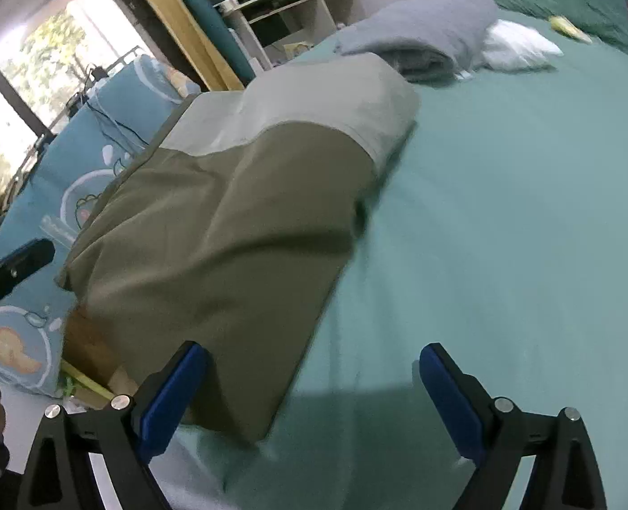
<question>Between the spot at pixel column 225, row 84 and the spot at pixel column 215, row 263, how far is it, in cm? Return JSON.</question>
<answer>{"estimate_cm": 145.6}</answer>
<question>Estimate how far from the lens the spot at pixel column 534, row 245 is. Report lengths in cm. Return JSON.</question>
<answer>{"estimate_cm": 12.6}</answer>
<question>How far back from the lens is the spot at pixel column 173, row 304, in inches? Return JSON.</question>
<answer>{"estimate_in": 4.8}</answer>
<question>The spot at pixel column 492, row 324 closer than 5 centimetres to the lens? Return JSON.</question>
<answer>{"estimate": false}</answer>
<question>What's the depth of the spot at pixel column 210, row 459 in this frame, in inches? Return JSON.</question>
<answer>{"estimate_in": 5.1}</answer>
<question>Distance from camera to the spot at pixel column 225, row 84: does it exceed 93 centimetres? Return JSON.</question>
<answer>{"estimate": true}</answer>
